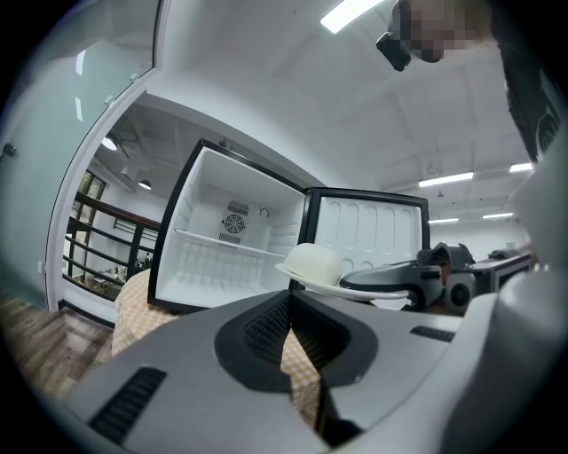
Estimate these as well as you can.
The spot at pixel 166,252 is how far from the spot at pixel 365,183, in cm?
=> 333.8cm.
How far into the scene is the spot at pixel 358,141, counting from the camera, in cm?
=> 207.2cm.
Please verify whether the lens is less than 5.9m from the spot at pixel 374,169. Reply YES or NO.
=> YES.
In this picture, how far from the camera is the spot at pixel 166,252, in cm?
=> 25.2cm.
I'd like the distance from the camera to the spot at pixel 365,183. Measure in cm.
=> 267.4cm.
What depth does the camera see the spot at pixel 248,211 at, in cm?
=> 58.2cm.
